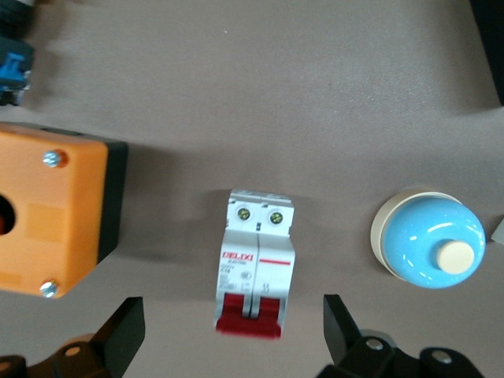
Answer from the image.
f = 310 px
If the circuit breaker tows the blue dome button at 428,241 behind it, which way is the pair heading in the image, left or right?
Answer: left
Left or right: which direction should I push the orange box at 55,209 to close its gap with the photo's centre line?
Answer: right
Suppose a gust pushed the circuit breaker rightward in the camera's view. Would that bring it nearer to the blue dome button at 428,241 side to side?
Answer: yes
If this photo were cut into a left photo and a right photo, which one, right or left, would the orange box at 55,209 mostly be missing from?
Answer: right
